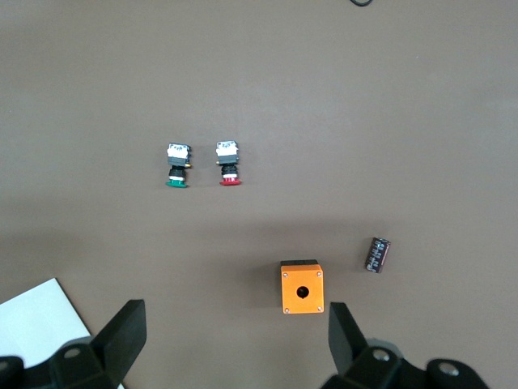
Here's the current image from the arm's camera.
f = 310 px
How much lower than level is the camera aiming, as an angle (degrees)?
84
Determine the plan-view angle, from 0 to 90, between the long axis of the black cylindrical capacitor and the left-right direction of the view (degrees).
70
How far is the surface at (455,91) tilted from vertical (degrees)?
90
